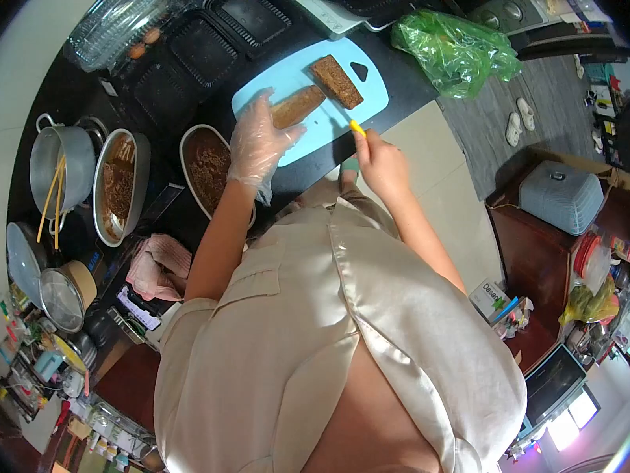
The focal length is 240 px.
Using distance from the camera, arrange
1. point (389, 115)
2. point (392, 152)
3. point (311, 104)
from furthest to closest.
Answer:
point (389, 115) → point (311, 104) → point (392, 152)

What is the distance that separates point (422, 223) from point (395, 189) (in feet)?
0.237

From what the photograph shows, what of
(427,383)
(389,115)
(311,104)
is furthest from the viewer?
(389,115)

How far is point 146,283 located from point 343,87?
0.579 meters

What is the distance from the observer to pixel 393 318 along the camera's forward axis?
0.200 metres

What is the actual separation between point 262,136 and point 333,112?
166 millimetres

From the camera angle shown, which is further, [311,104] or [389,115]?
[389,115]

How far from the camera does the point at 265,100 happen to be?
341mm

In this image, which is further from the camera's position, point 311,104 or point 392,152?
point 311,104

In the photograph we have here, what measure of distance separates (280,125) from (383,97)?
0.215 metres

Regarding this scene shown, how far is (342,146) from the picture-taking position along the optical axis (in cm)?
45.5

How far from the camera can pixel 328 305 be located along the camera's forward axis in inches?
8.06

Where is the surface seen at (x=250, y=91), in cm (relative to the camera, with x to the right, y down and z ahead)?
(-12.3, -27.9, 39.6)

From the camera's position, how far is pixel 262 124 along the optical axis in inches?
13.28

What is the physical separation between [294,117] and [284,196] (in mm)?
164

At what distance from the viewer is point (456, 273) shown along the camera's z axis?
14.27 inches

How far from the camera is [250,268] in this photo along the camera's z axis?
229 millimetres

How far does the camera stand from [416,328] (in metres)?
0.187

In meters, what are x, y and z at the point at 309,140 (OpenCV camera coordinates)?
(-0.010, -0.184, 0.443)

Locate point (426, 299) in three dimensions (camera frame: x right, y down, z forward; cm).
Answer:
(10.2, 5.7, 19.9)

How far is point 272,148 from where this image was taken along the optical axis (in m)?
0.344

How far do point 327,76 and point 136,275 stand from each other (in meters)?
0.581
